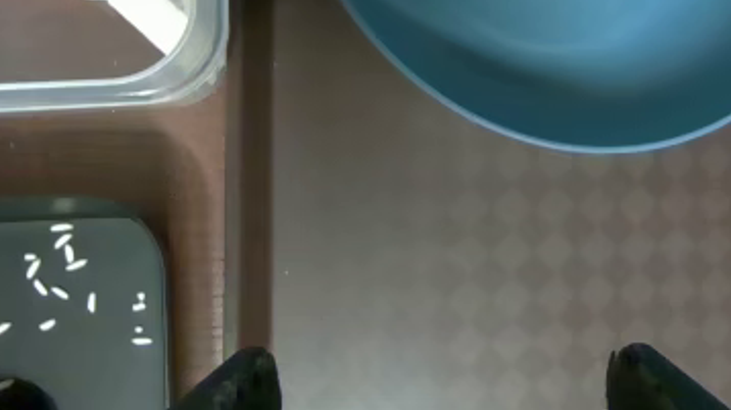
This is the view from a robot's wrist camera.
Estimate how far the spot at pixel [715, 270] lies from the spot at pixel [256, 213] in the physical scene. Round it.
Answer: I'd say 19 cm.
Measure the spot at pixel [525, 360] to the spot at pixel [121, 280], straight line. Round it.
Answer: Just about 15 cm.
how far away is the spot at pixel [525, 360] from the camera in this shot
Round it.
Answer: It's roughly 26 cm from the lens.
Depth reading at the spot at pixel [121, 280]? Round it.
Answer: 25 cm from the camera.
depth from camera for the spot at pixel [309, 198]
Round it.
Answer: Its depth is about 25 cm.
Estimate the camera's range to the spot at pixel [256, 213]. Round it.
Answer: Roughly 25 cm from the viewpoint.
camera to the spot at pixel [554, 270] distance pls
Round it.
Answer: About 26 cm.
